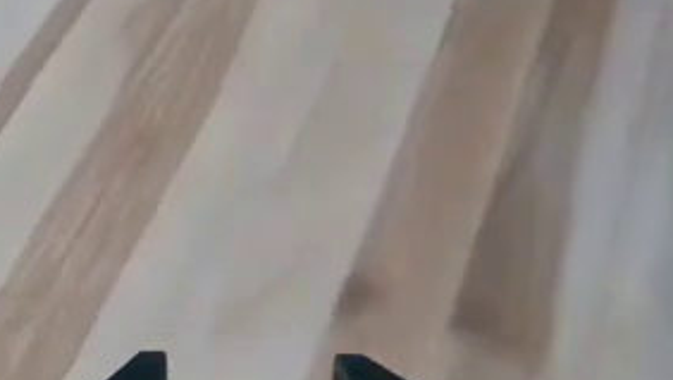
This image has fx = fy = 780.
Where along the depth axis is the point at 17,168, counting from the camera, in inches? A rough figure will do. 13 inches or so.
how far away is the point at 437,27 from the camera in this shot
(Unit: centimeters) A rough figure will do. I'd say 41 centimeters.
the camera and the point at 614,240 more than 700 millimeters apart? Nope.
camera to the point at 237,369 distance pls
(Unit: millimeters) Close to 298 millimeters.
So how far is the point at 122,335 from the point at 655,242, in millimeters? About 220 millimeters, straight-line.
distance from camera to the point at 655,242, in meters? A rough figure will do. The camera is 0.35 meters from the point at 655,242.
